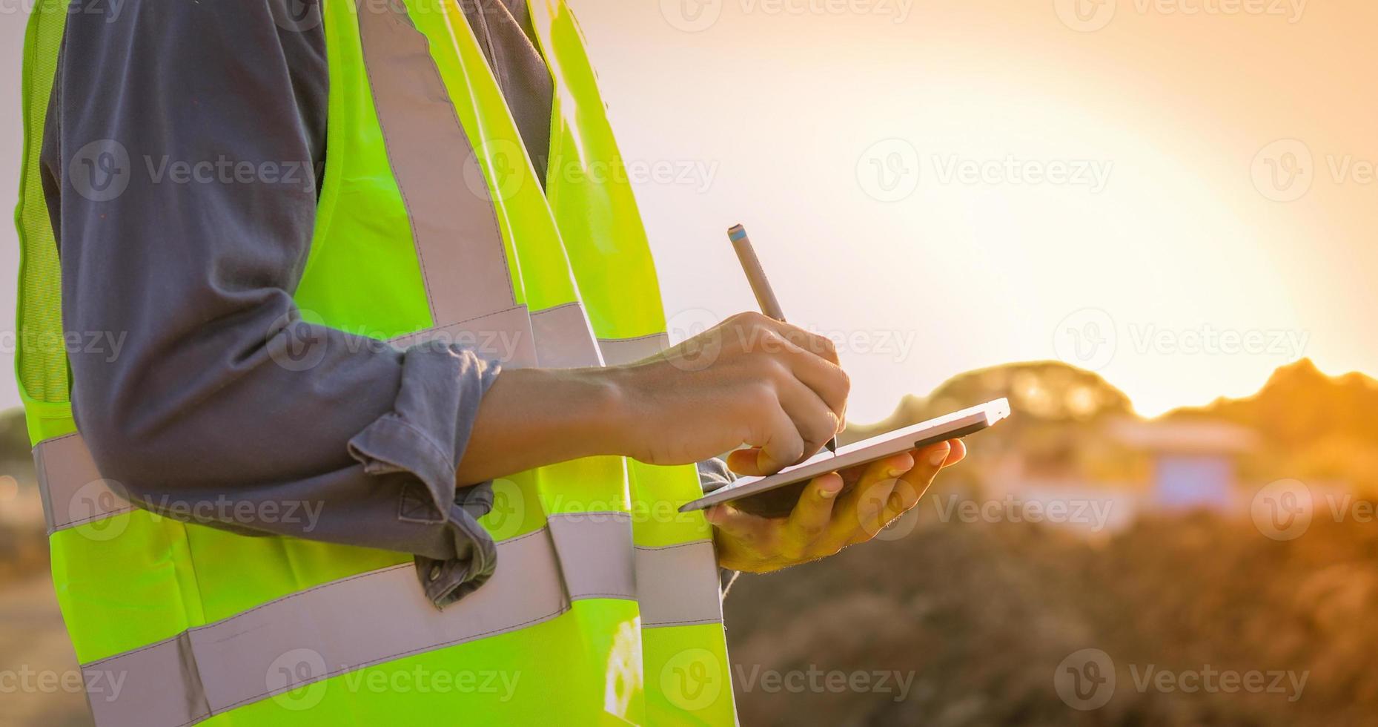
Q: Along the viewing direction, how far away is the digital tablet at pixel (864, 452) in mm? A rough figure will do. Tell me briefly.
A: 737 mm.
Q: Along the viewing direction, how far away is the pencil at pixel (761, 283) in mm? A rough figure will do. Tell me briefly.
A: 840 mm.
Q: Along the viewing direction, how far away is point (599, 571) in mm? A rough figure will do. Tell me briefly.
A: 701 mm.
